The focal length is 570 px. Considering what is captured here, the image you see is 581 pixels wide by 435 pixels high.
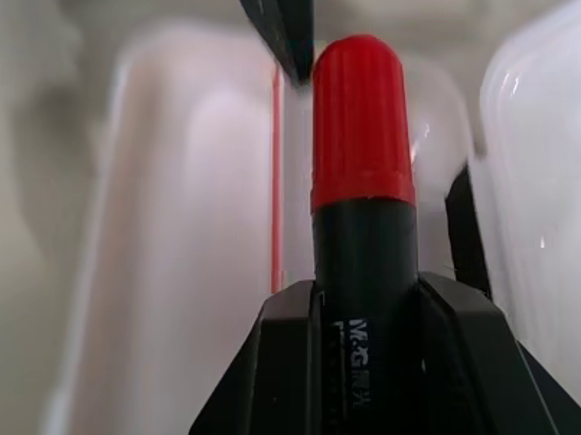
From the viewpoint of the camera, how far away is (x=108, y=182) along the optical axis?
157 millimetres

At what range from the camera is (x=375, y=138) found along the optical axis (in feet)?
0.327

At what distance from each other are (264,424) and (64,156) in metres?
0.121

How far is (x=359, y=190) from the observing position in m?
0.095

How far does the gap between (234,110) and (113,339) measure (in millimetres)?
73

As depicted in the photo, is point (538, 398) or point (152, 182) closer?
point (538, 398)

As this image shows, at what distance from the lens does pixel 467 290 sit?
0.285 ft

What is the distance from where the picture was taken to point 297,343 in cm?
7.2

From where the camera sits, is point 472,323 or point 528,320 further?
point 528,320

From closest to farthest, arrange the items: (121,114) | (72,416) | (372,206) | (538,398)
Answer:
(538,398) → (372,206) → (72,416) → (121,114)

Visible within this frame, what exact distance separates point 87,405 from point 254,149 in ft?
0.264

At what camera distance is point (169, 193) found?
0.158m

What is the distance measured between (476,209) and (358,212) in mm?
70

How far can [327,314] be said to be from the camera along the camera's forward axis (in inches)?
3.53

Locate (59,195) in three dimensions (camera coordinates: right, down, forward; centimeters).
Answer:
(-6.1, -0.6, 15.4)

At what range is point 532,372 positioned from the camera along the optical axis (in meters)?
0.067

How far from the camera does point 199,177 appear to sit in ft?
0.530

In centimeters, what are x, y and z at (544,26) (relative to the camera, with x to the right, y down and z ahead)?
(7.2, -5.4, 16.0)

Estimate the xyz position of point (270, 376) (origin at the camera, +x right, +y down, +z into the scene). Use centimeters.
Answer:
(-0.2, 1.9, 6.7)

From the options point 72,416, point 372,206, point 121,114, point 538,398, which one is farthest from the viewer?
point 121,114

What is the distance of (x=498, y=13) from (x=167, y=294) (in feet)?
0.475

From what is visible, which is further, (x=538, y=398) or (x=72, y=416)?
(x=72, y=416)

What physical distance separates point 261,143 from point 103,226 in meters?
0.049
